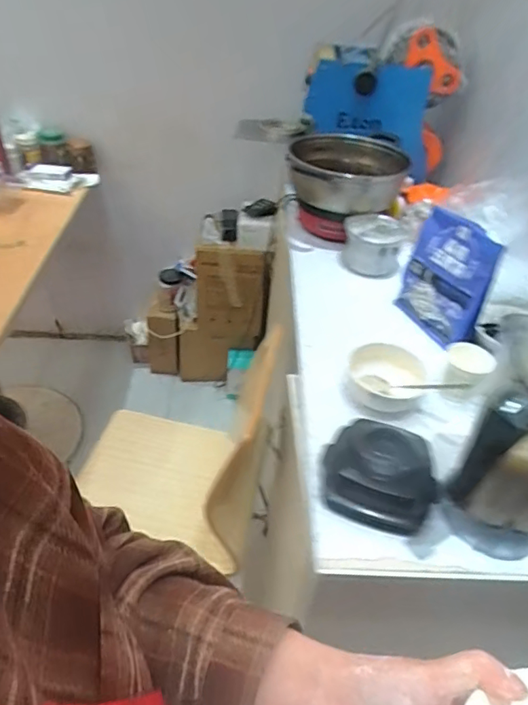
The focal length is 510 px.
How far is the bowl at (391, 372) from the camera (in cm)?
81.8
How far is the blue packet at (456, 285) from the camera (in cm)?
94.5
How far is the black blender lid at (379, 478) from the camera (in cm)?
66.8
